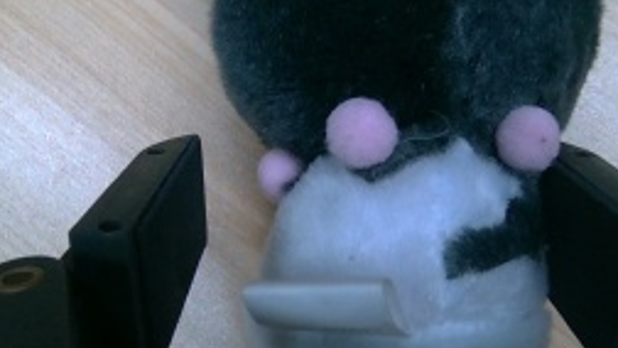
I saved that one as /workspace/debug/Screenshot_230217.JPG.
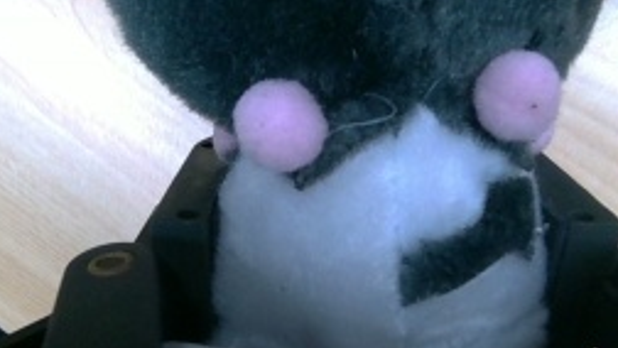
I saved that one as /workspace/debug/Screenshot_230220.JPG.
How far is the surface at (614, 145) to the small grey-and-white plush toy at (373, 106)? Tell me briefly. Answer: Roughly 0.177 m.
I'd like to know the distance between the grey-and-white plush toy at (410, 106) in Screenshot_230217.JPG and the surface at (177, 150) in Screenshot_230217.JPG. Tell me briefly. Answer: Somewhere around 0.039 m.
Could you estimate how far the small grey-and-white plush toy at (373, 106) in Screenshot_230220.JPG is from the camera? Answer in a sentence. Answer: I'd say 0.067 m.
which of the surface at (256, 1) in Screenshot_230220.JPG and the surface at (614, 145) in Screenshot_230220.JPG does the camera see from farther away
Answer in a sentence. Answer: My answer is the surface at (614, 145) in Screenshot_230220.JPG.
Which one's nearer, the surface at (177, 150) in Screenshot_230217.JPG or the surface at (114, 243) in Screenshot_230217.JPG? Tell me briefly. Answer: Looks like the surface at (114, 243) in Screenshot_230217.JPG.
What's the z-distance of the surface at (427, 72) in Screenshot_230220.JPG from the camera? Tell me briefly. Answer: 0.065 m, roughly.
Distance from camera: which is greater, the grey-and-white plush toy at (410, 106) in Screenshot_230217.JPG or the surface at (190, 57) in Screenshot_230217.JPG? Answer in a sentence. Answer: The surface at (190, 57) in Screenshot_230217.JPG is farther.
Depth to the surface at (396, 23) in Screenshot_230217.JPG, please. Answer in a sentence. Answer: The camera is 0.085 m from the surface at (396, 23) in Screenshot_230217.JPG.
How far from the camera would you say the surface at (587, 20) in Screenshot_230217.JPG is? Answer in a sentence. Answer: The depth is 0.077 m.
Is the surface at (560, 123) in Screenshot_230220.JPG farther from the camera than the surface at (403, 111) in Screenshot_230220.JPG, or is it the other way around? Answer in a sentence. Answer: The surface at (560, 123) in Screenshot_230220.JPG is the farther one.
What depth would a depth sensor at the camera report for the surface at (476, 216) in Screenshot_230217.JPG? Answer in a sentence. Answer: Its depth is about 0.083 m.
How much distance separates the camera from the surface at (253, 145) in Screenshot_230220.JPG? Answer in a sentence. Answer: The surface at (253, 145) in Screenshot_230220.JPG sits about 0.068 m away.
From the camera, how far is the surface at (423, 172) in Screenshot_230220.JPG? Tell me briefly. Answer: 0.068 m, roughly.
